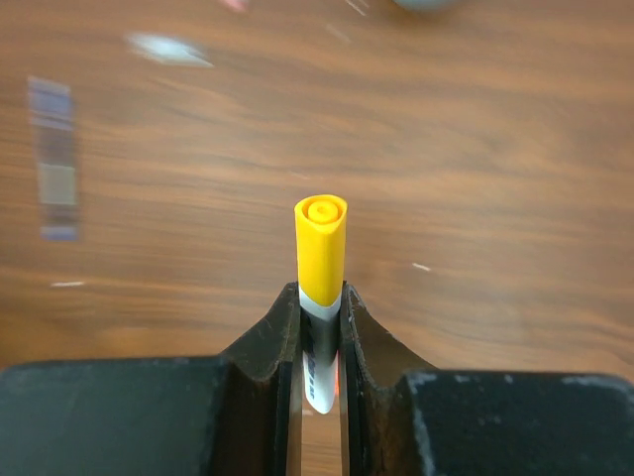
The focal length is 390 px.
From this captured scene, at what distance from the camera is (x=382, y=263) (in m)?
0.271

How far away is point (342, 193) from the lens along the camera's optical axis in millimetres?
270

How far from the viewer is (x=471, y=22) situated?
0.812 ft

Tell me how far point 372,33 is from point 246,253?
0.174 metres

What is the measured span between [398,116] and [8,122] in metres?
0.299

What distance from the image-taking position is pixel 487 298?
0.866 feet

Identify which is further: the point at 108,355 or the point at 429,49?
the point at 108,355

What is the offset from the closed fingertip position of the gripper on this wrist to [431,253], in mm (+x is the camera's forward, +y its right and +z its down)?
(117, 74, -12)

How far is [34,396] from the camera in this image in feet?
0.105

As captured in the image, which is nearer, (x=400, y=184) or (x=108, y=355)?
(x=400, y=184)

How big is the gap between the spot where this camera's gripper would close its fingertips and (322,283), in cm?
4.5

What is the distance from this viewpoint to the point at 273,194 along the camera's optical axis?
0.909ft

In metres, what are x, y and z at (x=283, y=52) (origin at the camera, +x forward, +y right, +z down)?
(0.266, -0.028, -0.131)

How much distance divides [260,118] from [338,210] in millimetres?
200

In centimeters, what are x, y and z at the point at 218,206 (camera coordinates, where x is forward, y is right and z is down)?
(28.4, -7.7, -2.7)

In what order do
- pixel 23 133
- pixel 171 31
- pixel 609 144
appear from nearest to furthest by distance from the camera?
pixel 609 144 < pixel 171 31 < pixel 23 133

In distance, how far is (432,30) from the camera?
25.1 cm

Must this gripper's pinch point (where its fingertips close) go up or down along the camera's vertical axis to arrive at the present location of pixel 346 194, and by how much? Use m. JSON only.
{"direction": "up", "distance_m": 0.052}

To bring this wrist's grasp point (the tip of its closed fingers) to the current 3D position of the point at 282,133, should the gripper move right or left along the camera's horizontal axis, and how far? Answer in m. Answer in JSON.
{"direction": "left", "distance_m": 0.028}

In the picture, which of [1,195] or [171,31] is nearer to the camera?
[171,31]

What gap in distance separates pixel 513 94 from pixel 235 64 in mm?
188

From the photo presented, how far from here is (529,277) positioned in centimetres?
25.9

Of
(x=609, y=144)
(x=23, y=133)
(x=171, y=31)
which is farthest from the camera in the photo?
(x=23, y=133)

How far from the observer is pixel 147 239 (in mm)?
294

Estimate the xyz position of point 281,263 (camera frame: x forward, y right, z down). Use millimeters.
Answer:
(281, -31, 14)
